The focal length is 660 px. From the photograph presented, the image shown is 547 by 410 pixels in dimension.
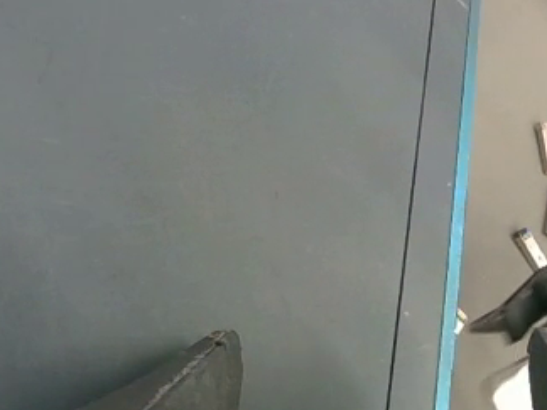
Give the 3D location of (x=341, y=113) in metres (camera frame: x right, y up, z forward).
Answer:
(0.021, 0.027, 0.197)

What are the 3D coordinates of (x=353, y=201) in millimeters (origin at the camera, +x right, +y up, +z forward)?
(23, 1, 189)

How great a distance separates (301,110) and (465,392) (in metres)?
0.412

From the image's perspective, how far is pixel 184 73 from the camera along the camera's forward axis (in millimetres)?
180

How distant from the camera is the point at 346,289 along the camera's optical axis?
18.0 centimetres

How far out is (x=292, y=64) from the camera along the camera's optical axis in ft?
0.641

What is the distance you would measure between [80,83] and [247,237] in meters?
0.054

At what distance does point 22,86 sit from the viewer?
0.162 meters

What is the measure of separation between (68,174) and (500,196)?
0.530 meters

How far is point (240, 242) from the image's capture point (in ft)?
0.562

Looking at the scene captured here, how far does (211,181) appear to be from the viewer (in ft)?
0.569

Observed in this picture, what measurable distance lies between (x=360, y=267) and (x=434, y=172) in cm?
4.4

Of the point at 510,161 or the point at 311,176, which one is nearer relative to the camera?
the point at 311,176

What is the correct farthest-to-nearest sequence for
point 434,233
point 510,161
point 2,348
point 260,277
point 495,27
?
point 495,27 → point 510,161 → point 434,233 → point 260,277 → point 2,348

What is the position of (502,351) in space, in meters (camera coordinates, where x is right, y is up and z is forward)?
(0.202, -0.130, 0.556)

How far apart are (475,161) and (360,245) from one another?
1.548ft

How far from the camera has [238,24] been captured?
0.630ft

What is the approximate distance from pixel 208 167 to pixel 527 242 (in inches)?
19.82

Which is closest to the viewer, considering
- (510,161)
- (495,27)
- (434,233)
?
(434,233)

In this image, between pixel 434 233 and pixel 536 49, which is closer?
pixel 434 233

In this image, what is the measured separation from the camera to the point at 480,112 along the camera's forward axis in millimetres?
648

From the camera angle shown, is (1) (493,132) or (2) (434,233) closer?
(2) (434,233)

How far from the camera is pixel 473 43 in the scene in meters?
0.232
